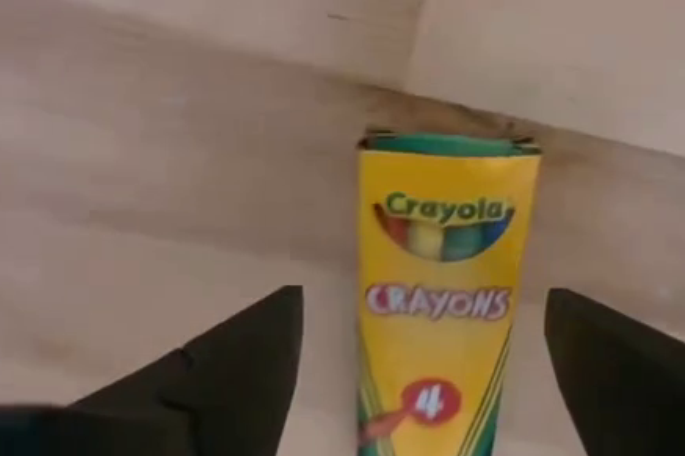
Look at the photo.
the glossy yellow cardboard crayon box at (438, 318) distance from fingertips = 7 millimetres
